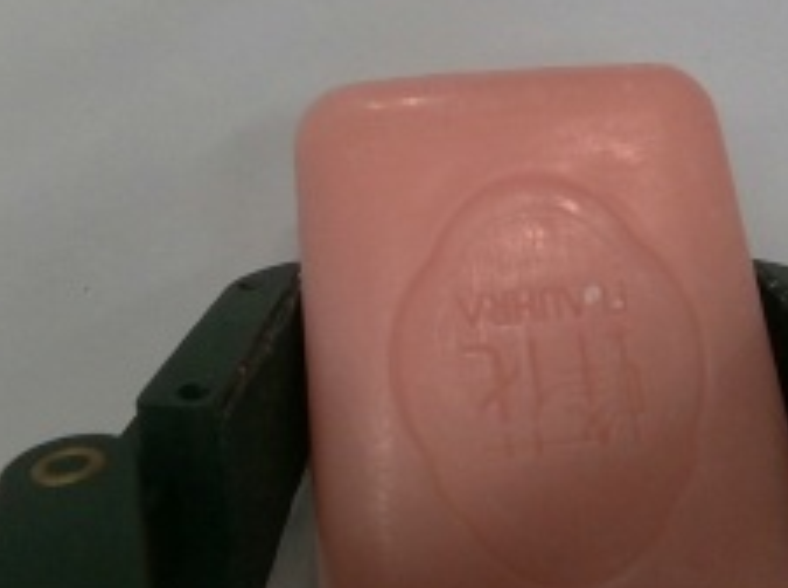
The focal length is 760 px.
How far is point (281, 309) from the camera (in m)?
0.084
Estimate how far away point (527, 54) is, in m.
0.123
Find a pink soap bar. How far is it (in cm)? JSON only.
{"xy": [562, 509], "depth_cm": 7.2}
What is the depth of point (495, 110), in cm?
8.2
